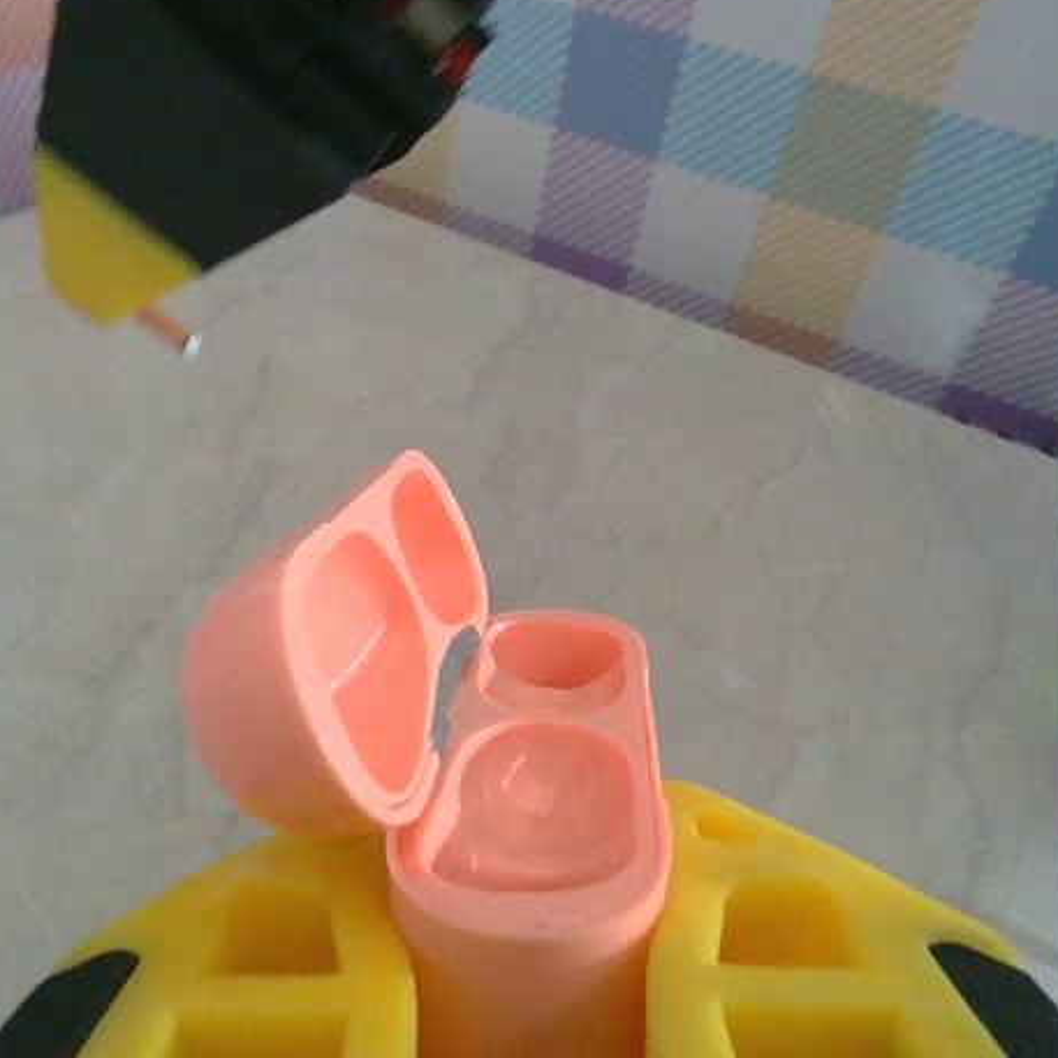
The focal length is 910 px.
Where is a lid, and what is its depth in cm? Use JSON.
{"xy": [341, 663], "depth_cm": 7.2}
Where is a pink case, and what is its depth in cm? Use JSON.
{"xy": [524, 818], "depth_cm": 7.1}
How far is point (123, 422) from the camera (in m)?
0.470
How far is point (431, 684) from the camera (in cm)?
8.0
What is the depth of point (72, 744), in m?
0.326
